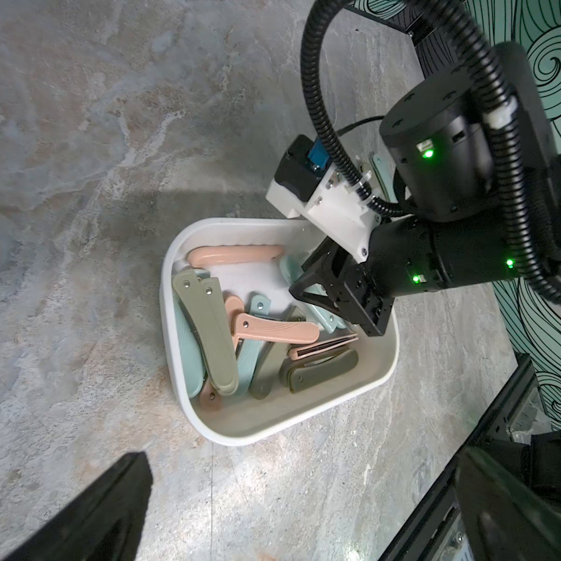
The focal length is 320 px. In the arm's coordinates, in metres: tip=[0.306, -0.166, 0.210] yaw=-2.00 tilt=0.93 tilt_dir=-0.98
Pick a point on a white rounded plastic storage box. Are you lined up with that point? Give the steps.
White rounded plastic storage box: pixel (248, 419)
Where the gripper would land, going straight down: (157, 414)
Error right in the picture ≈ 0.063 m
Error up in the picture ≈ -0.004 m
Picture right, in the arm's axes = (cos(yaw), sin(yaw)) = (cos(-2.00), sin(-2.00)) = (-0.416, -0.909)
Picture up, in the arm's axes = (-sin(yaw), cos(yaw)) = (0.909, -0.416)
Move = error right × picture right + error up × picture up = 0.063 × (-0.416, -0.909) + (-0.004) × (0.909, -0.416) = (-0.030, -0.056) m
Goal = tip + move = (0.306, -0.166) + (-0.030, -0.056) = (0.276, -0.222) m
Length of the move = √((-0.030)² + (-0.056)²) = 0.064 m
Lined up (within 0.02 m)? 0.064 ≥ 0.02, so no
